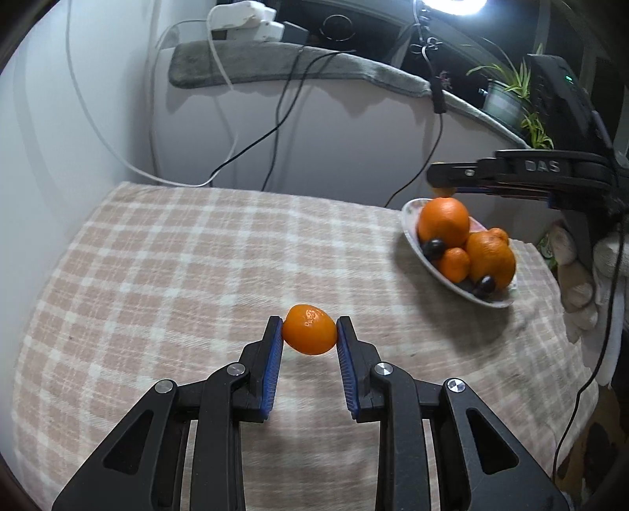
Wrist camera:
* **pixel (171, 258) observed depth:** 0.194m
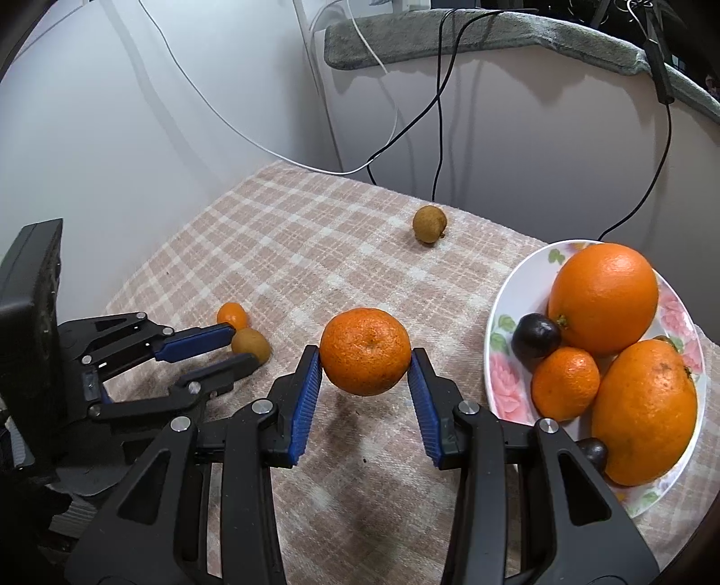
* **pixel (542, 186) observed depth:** 0.289m
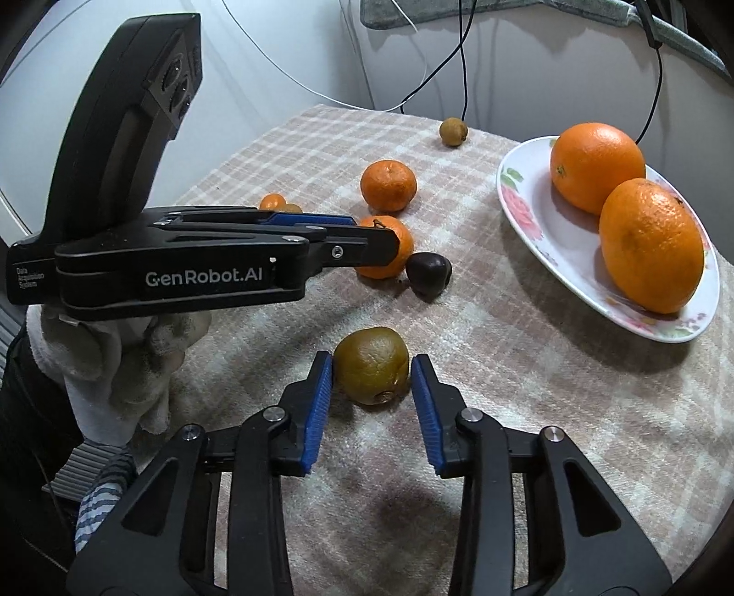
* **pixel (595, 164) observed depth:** 0.114m
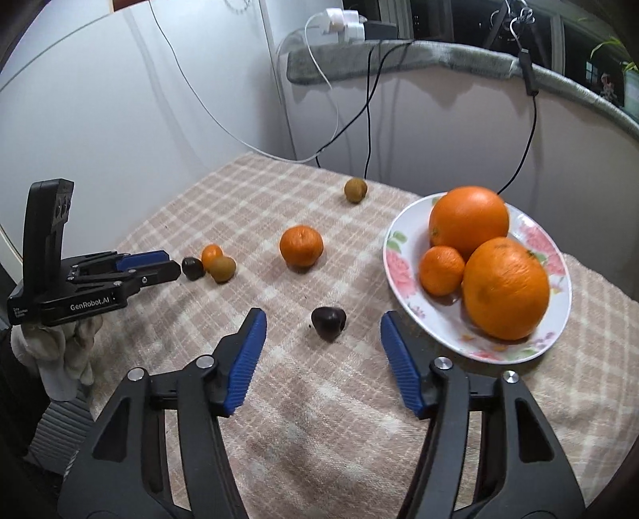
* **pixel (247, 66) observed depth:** 0.381m
